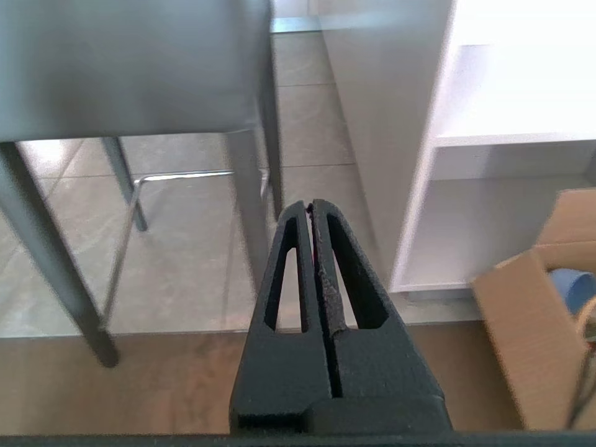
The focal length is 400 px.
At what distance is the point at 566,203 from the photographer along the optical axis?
0.649m

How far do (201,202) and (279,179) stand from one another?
285 mm

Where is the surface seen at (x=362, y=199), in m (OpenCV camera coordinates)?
(0.184, -0.068, 1.151)

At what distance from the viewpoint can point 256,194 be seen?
0.526 metres

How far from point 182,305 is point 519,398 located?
2.189 feet

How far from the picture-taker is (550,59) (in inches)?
27.92

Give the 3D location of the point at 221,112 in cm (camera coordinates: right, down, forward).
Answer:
(-8.5, -12.4, 43.9)

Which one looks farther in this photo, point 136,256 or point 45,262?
point 136,256

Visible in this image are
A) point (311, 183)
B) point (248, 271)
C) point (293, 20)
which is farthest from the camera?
point (293, 20)

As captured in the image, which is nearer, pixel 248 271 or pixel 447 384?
pixel 447 384

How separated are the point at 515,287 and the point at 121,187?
879 mm

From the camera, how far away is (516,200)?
943 mm

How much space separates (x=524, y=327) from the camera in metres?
0.646

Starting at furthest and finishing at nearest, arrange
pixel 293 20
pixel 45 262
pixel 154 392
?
pixel 293 20 → pixel 154 392 → pixel 45 262

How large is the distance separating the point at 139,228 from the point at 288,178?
460 mm

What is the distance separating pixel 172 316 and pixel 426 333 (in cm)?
54.9

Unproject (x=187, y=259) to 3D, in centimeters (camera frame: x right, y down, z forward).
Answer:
(-28.1, 9.0, 99.7)

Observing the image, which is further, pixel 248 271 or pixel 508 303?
pixel 248 271

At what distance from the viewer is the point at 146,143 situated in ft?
4.603

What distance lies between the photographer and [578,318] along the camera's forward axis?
25.19 inches

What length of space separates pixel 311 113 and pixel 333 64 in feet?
0.696

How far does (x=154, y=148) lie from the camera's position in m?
1.375

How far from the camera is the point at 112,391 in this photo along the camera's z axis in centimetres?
75.8
